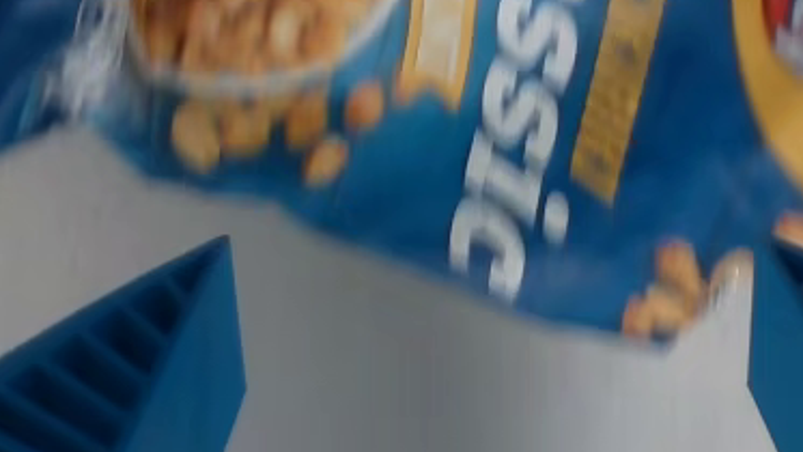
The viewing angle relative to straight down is 22°.
